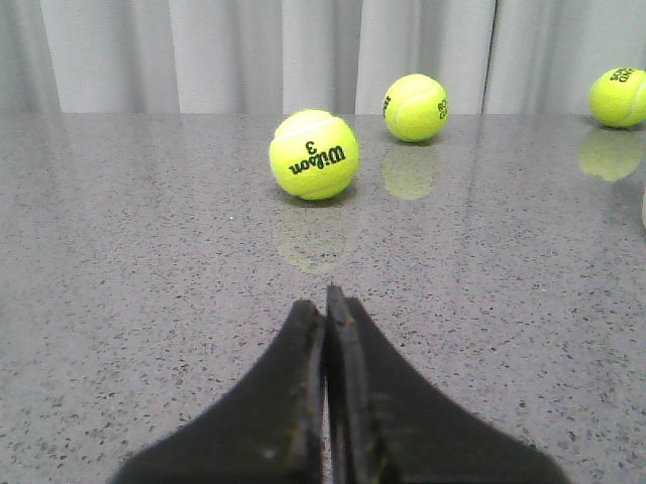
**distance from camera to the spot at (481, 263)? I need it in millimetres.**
302

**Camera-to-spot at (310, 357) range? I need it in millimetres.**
92

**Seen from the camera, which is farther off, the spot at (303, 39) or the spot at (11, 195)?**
spot at (303, 39)

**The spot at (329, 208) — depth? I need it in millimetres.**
385

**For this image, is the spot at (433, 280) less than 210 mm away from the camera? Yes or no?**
no

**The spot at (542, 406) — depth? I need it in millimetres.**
200

